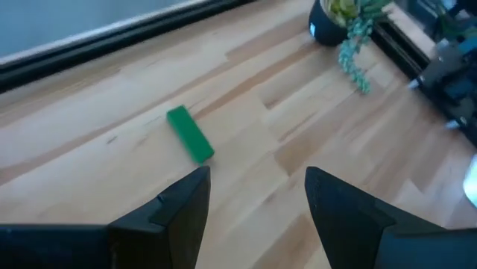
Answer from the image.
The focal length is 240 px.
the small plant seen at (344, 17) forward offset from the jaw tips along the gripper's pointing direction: 13.7 in
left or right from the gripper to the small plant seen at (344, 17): right
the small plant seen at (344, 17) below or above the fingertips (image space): above
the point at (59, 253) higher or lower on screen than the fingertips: lower
